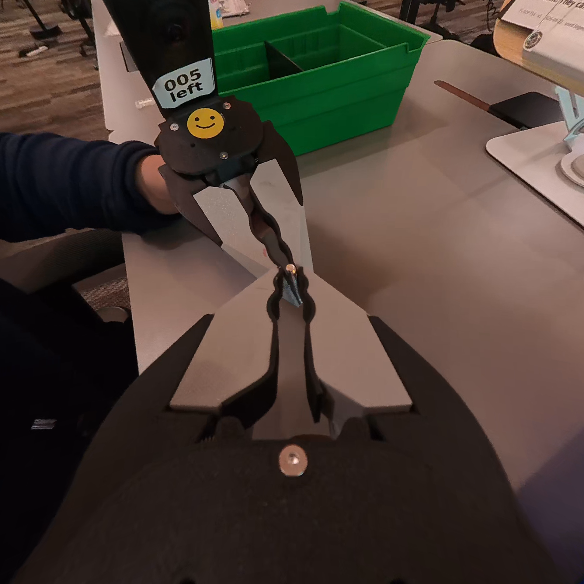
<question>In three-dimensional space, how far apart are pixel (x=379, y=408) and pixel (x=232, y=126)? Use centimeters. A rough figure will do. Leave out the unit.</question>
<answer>19</answer>
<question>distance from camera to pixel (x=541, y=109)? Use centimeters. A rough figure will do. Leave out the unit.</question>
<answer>39</answer>
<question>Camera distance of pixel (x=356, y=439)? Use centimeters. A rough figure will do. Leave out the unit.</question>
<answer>6</answer>
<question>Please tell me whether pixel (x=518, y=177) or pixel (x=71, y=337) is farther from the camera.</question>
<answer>pixel (x=518, y=177)</answer>
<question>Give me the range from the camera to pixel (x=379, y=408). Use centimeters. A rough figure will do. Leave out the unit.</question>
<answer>6</answer>
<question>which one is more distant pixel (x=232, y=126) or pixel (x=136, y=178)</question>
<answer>pixel (x=136, y=178)</answer>
